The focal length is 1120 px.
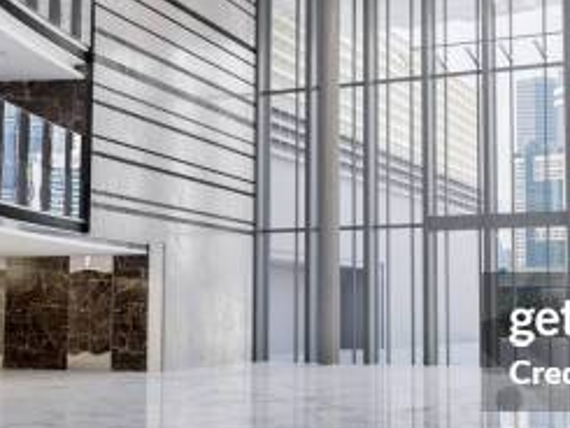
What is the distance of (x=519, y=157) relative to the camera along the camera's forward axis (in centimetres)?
2752

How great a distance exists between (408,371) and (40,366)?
27.5 ft

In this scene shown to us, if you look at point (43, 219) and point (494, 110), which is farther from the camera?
point (494, 110)

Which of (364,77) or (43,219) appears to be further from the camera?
(364,77)

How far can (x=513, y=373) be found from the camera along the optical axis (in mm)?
17721

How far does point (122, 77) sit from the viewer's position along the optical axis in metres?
25.4

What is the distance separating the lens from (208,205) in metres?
28.5

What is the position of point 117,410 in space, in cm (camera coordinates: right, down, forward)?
(-235, 277, 1600)

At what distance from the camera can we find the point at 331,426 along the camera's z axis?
13613 mm

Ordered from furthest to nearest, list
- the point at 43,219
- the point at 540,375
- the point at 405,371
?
the point at 405,371 > the point at 43,219 > the point at 540,375

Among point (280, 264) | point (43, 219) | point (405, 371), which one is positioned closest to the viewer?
point (43, 219)

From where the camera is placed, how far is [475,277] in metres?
28.1

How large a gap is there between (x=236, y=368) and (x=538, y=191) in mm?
8531

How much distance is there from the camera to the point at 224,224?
29.3 m

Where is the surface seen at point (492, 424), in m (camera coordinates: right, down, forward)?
(2.59, 2.63, 13.90)

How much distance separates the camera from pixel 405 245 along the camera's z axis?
28875 mm

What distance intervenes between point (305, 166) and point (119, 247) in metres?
6.93

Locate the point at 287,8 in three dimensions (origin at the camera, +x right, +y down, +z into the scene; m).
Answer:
(0.07, -5.81, 31.57)

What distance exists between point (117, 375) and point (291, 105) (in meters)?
10.0

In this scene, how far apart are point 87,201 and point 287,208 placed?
836cm

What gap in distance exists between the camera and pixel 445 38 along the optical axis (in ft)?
96.9

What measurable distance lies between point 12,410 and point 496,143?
15.7 m

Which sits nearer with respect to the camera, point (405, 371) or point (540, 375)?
point (540, 375)
